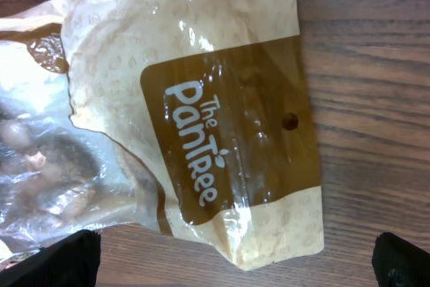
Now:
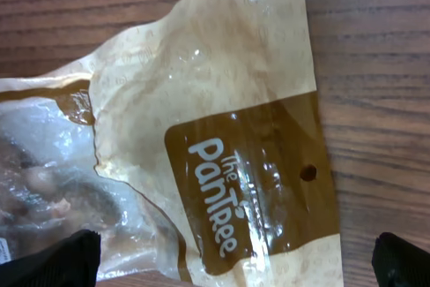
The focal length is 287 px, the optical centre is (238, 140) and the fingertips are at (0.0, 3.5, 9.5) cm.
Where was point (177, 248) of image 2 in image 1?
[156, 198]
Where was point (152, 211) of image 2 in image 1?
[131, 163]
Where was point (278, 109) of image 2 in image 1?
[260, 52]
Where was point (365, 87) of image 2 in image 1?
[349, 33]
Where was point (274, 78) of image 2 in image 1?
[255, 18]
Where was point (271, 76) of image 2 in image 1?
[253, 16]
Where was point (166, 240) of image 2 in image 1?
[145, 192]
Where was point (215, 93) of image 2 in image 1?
[193, 31]
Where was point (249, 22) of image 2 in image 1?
out of view
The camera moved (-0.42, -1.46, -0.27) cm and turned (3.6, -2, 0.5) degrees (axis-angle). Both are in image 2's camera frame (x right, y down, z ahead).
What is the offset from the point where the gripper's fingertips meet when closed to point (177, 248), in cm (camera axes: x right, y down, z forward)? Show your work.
Same point in image 1: (156, 198)
Lens distortion: small
Without the rotation = (156, 198) rotated by (-3.6, 2, -0.5) degrees = (166, 217)
Disparity in y = 217 - 248 = -31 px
Pixels from centre = 217 - 140 = 77 px
Depth = (focal length * move down - pixels from centre * move ahead) / disparity = (287 * (-1.46) - 77 * (-0.27)) / (-31) = (-419.02 - (-20.79)) / (-31) = -398.23 / (-31) = 12.8 cm
Right of the camera = (x - centre x) * depth / focal length = (177 - 238) * 12.8 / 287 = -2.7 cm
Down from the camera = (y - centre y) * depth / focal length = (248 - 140) * 12.8 / 287 = 4.8 cm
From the fingertips = (right, down, depth) - fingertips = (-2.7, 4.8, 12.8) - (0.0, 3.5, 9.5) = (-2.7, 1.3, 3.3) cm
Between the fingers? no
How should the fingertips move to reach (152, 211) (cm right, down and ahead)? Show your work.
Same point in image 1: (131, 163)
Lens distortion: small
Without the rotation = (131, 163) rotated by (-3.6, 2, -0.5) degrees = (142, 182)
Disparity in y = 182 - 211 = -29 px
Pixels from centre = 182 - 140 = 42 px
Depth = (focal length * move down - pixels from centre * move ahead) / disparity = (287 * (-1.46) - 42 * (-0.27)) / (-29) = (-419.02 - (-11.34)) / (-29) = -407.68 / (-29) = 14.1 cm
Right of the camera = (x - centre x) * depth / focal length = (152 - 238) * 14.1 / 287 = -4.2 cm
Down from the camera = (y - centre y) * depth / focal length = (211 - 140) * 14.1 / 287 = 3.5 cm
From the fingertips = (right, down, depth) - fingertips = (-4.2, 3.5, 14.1) - (0.0, 3.5, 9.5) = (-4.2, 0.0, 4.6) cm
Between the fingers? no
